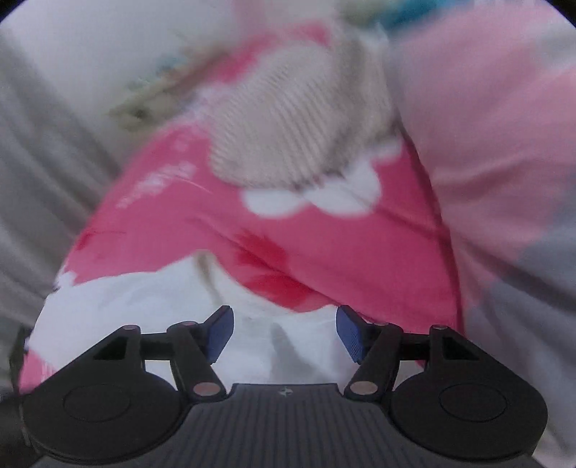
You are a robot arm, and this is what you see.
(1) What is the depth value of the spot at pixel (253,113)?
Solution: approx. 40.8 centimeters
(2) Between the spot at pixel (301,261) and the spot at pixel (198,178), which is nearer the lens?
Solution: the spot at pixel (301,261)
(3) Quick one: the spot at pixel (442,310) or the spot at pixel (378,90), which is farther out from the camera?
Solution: the spot at pixel (378,90)
